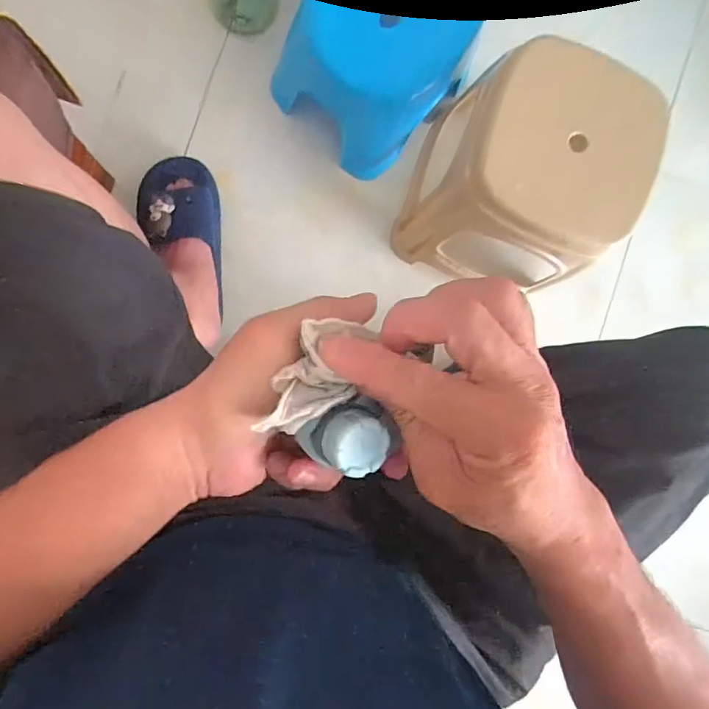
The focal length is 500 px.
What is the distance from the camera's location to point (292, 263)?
837 millimetres

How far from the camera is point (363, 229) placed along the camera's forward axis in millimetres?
839

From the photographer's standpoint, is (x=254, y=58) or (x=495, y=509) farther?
(x=254, y=58)

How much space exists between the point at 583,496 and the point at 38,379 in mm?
353

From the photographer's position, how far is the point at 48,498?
0.806ft

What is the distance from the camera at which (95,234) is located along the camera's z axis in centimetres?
35.1

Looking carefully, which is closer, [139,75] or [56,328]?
[56,328]

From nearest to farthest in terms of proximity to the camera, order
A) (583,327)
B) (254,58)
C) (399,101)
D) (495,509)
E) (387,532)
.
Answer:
(495,509), (387,532), (399,101), (254,58), (583,327)

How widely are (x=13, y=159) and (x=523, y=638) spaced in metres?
0.514

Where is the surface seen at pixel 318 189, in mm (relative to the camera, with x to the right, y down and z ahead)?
(-60, -271, 821)

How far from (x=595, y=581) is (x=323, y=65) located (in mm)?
720

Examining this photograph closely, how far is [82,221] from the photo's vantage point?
1.121 feet

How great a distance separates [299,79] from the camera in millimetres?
736

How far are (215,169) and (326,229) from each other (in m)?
0.204

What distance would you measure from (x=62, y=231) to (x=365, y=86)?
0.543 metres

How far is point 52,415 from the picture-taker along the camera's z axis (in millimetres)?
350

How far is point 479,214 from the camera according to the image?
1.998ft

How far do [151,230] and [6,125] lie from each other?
0.380 meters

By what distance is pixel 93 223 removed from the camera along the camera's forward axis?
0.347 metres

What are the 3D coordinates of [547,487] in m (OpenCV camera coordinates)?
(0.092, 0.063, 0.239)

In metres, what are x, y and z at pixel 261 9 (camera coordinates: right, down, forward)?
(-0.145, -0.538, 0.779)

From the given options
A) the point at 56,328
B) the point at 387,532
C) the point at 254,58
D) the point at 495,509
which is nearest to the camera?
the point at 495,509

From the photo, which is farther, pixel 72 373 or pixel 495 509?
pixel 72 373
